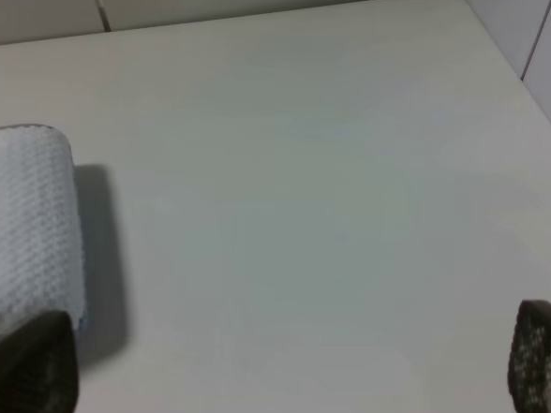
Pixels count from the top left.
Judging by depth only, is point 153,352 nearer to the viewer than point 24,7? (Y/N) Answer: Y.
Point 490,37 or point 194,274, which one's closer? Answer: point 194,274
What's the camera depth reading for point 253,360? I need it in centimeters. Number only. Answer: 39.3
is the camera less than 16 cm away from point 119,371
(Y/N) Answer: N.
